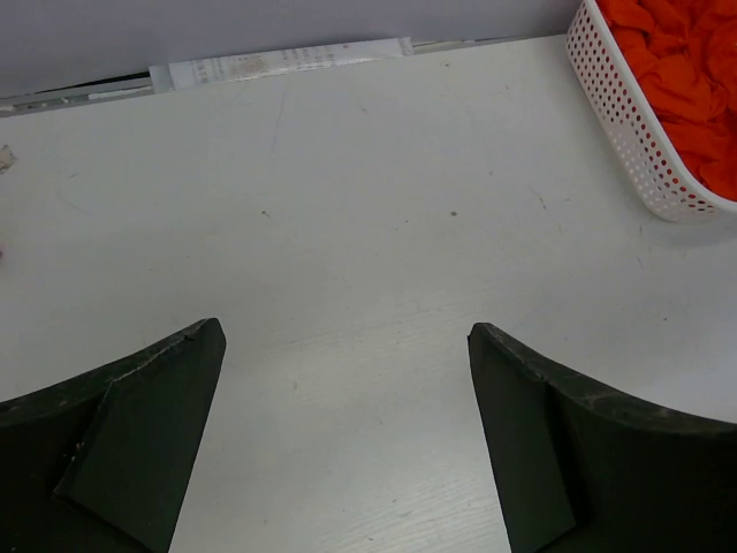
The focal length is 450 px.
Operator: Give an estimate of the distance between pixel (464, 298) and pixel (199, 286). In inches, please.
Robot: 10.6 in
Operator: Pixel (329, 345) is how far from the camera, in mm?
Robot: 445 mm
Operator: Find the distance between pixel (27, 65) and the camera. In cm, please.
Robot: 46.3 cm
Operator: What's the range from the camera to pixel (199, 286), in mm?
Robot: 443 mm
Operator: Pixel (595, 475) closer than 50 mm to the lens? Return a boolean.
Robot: False
